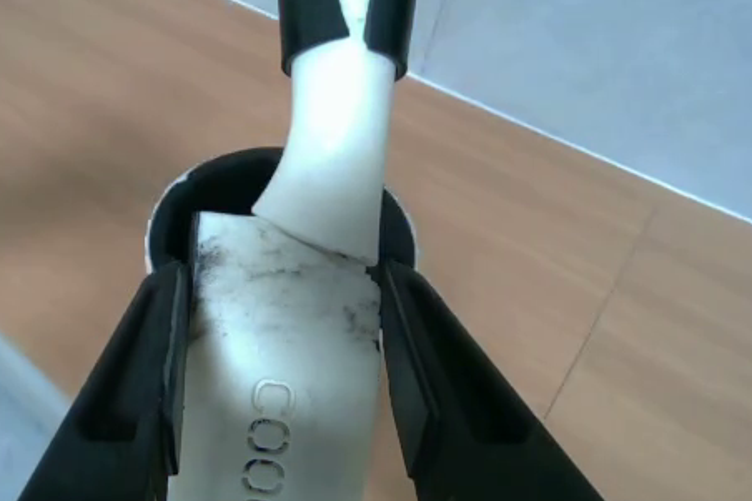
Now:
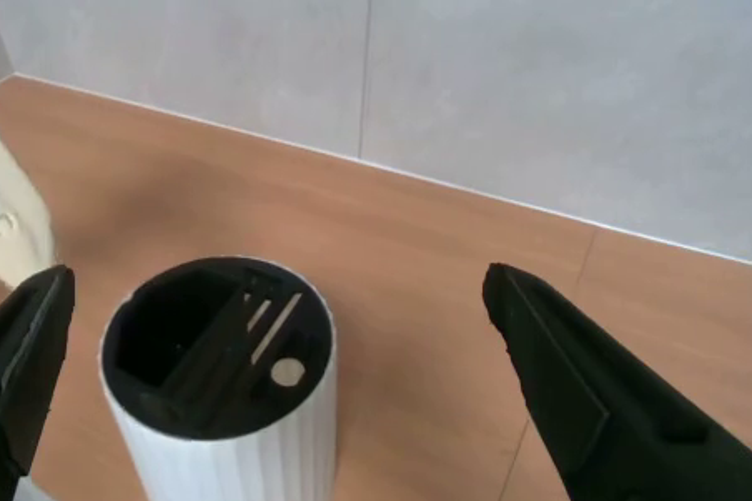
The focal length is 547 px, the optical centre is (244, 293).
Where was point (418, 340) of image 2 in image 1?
[462, 281]
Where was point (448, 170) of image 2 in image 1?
[520, 105]
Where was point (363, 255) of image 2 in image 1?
[414, 183]
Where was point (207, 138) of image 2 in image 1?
[257, 31]
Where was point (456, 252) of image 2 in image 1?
[514, 195]
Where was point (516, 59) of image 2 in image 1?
out of view
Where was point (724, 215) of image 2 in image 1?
out of view
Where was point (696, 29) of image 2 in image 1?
out of view
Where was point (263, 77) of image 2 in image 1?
out of view
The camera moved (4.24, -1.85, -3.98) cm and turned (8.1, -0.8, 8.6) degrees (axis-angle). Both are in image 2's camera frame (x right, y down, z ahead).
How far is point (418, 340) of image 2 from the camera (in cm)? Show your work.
Same point in image 1: (462, 281)
Lens distortion: small
Corrected for the turn = (462, 281) rotated by (-8.1, 0.8, -8.6) degrees = (473, 325)
Shift in x = 473 - 418 = 55 px
Pixels from centre = 473 - 244 = 229 px
Depth = (focal length · move right - pixels from centre · move ahead) / shift = (547 · 4.24 - 229 · (-3.98)) / 55 = (2319.28 - (-911.42)) / 55 = 3230.7 / 55 = 58.7 cm
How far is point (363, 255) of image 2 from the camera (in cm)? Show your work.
Same point in image 1: (414, 183)
Lens distortion: small
Corrected for the turn = (414, 183) rotated by (-8.1, 0.8, -8.6) degrees = (406, 237)
Shift in x = 406 - 363 = 43 px
Pixels from centre = 406 - 244 = 162 px
Depth = (focal length · move right - pixels from centre · move ahead) / shift = (547 · 4.24 - 162 · (-3.98)) / 43 = (2319.28 - (-644.76)) / 43 = 2964.04 / 43 = 68.9 cm
